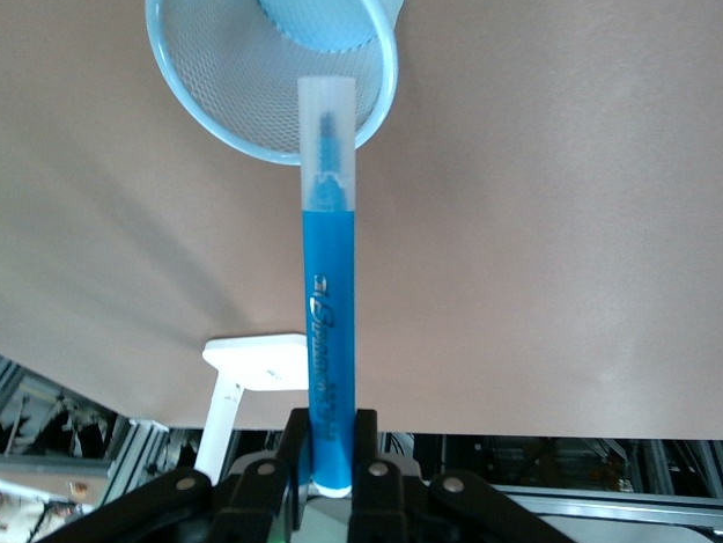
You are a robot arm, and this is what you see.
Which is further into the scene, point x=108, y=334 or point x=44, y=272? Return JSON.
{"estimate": "point x=108, y=334"}
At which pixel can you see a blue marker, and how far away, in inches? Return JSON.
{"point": [329, 307], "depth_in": 5}
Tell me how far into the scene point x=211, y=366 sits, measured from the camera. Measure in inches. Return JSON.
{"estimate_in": 25}
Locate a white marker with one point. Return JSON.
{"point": null}
